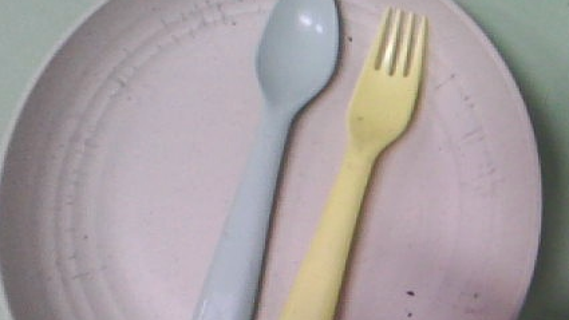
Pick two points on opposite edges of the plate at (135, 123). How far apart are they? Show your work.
Physical size ≈ 19.4 cm
Edges: (20, 111), (518, 308)
Size in pixels = sqrt((518 - 20)^2 + (308 - 111)^2) = 536 px
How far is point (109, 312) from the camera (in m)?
0.248
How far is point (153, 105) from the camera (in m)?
0.267
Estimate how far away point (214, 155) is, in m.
0.263
